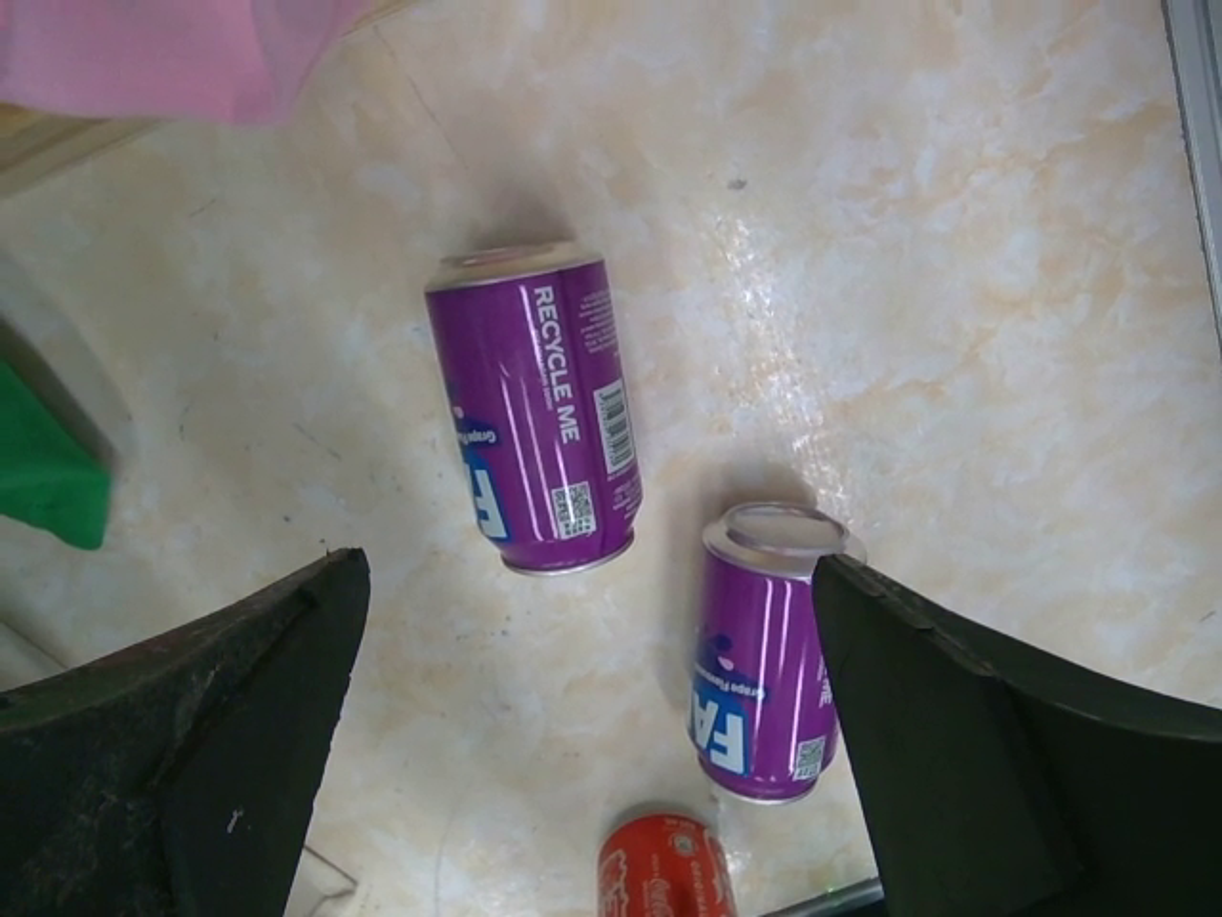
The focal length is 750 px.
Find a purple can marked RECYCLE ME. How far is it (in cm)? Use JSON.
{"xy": [535, 411], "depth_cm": 24.9}
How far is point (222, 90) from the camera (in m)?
0.218
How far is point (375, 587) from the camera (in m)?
0.338
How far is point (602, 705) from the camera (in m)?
0.360
